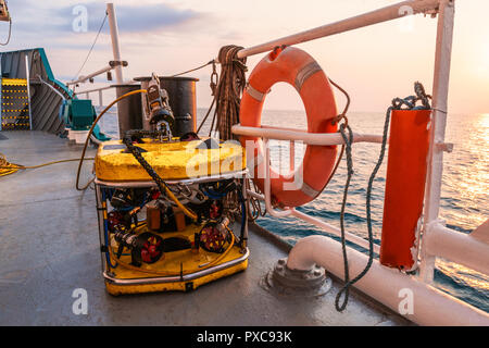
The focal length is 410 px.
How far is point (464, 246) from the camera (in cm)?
138.2
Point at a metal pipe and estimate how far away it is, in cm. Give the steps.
Pixel: (303, 135)
Edge pixels: (233, 131), (381, 140)
Size in pixels = sqrt((381 - 233)**2 + (140 - 131)**2) = 148 px
Real size ~ 64.4 cm
Depth = focal length * real size / size in pixels = 410 * 64.4 / 148 = 178.4 cm
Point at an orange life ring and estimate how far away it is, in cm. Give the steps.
Pixel: (316, 123)
Edge pixels: (286, 47), (298, 206)
Size in pixels = sqrt((298 - 286)**2 + (206 - 47)**2) = 159 px
Real size ~ 75.1 cm
Depth = focal length * real size / size in pixels = 410 * 75.1 / 159 = 193.7 cm
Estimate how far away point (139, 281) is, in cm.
169.1
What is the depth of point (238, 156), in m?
1.773
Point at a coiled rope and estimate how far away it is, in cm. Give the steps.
Pixel: (228, 90)
Edge pixels: (223, 139), (234, 45)
Size in pixels = sqrt((234 - 223)**2 + (139 - 45)**2) = 95 px
Real size ~ 56.6 cm
Depth = focal length * real size / size in pixels = 410 * 56.6 / 95 = 244.3 cm
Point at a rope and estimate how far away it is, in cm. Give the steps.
Pixel: (374, 173)
Edge pixels: (337, 310), (417, 82)
Size in pixels = sqrt((417 - 337)**2 + (310 - 82)**2) = 242 px
Real size ~ 85.3 cm
Depth = focal length * real size / size in pixels = 410 * 85.3 / 242 = 144.5 cm
